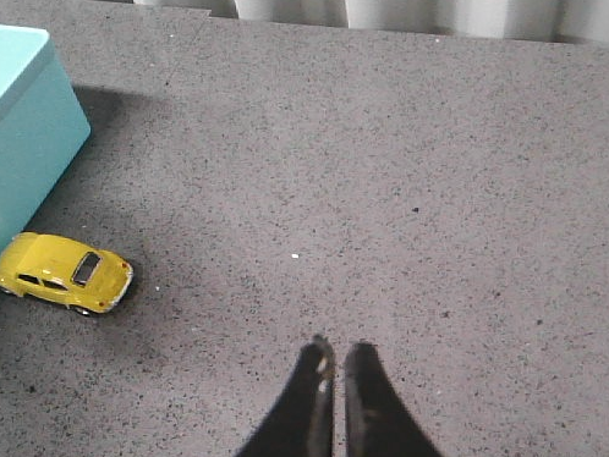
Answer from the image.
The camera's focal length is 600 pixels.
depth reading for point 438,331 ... 39.8 centimeters
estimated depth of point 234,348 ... 41.6 centimeters
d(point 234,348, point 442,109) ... 27.2 centimeters
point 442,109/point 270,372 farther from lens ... point 442,109
